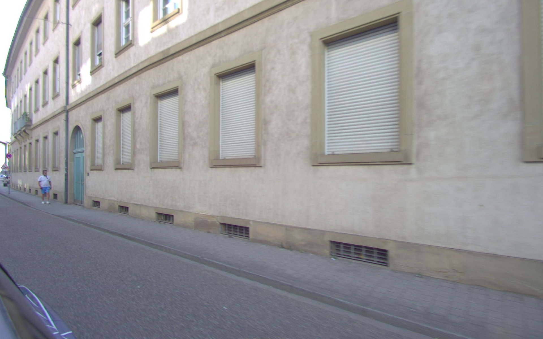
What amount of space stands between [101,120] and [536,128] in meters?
13.8

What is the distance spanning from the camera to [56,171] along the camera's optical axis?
16.0 m

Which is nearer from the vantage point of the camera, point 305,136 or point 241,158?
point 305,136

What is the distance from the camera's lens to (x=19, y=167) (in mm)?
26351

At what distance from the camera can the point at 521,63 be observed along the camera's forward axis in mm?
3382

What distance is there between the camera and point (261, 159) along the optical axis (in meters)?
5.91

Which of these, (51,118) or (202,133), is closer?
(202,133)

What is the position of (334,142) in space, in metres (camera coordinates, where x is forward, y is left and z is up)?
(5.08, -1.20, 0.46)

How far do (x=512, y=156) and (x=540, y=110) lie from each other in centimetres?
57

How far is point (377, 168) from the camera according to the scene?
4457mm

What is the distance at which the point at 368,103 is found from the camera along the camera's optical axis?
4.70 m

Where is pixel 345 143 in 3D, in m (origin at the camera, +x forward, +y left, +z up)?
(4.95, -1.37, 0.43)

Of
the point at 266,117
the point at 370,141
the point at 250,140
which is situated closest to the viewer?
the point at 370,141

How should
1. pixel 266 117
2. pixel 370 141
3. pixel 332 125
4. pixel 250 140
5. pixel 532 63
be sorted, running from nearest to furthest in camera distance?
pixel 532 63
pixel 370 141
pixel 332 125
pixel 266 117
pixel 250 140

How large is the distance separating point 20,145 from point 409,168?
3311 cm

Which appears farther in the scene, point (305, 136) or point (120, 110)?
point (120, 110)

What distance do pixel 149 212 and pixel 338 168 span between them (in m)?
6.39

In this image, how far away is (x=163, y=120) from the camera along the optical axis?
870cm

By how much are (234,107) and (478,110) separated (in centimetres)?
471

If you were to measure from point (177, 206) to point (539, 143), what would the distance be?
7.35m

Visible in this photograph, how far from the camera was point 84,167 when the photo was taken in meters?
13.0

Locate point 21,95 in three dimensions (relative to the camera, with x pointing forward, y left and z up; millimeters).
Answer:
(25473, 22148, 6390)

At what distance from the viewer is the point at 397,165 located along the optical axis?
428 cm
